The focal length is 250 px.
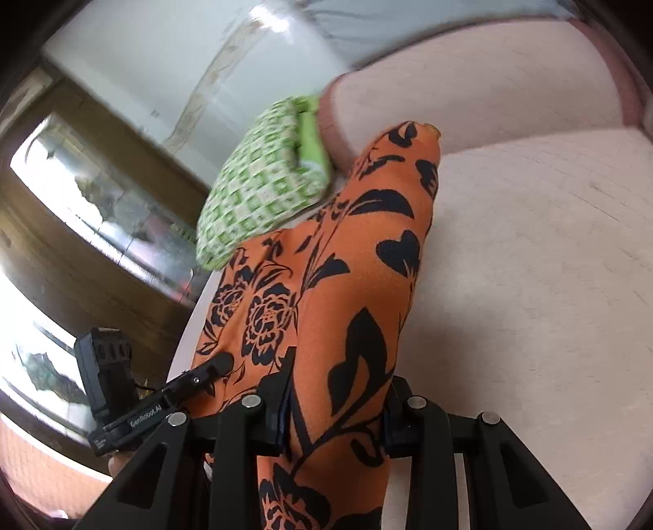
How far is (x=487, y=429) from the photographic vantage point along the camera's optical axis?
5.6cm

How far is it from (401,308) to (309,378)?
38 millimetres

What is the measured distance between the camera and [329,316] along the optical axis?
78mm

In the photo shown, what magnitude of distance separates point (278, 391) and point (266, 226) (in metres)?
0.566

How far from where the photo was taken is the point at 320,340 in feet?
0.250

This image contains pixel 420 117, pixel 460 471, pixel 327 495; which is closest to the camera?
pixel 327 495

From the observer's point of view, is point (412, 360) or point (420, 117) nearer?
point (412, 360)

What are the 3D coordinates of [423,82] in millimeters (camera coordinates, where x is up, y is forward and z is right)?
(386, 341, 186)

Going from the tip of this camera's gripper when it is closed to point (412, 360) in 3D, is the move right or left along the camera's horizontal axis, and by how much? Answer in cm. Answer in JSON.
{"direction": "right", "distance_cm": 8.3}

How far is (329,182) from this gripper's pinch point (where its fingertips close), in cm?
46.0

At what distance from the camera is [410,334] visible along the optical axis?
9.75 inches

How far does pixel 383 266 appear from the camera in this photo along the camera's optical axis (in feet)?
0.274

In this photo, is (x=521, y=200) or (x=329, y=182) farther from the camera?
(x=329, y=182)

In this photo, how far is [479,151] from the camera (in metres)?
0.319

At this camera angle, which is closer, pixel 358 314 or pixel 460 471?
pixel 358 314

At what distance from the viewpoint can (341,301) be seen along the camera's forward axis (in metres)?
0.079

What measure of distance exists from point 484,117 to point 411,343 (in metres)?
0.436

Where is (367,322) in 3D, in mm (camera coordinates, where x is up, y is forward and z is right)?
(-13, 77, 13)

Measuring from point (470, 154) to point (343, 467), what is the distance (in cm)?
44.8

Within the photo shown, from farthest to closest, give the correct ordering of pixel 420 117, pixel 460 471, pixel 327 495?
pixel 420 117 > pixel 460 471 > pixel 327 495

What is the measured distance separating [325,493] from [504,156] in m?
0.437

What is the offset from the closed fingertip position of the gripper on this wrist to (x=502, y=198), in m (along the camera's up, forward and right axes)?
(0.143, 0.122, 0.224)

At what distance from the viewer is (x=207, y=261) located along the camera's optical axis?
2.380 feet

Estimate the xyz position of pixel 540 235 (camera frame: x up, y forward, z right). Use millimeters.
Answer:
(51, 197, 235)

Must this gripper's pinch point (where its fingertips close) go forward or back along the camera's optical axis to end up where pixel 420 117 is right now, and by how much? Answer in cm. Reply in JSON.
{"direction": "forward", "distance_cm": 26.7}

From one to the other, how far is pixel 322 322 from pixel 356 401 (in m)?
0.027

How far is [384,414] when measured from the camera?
0.246 feet
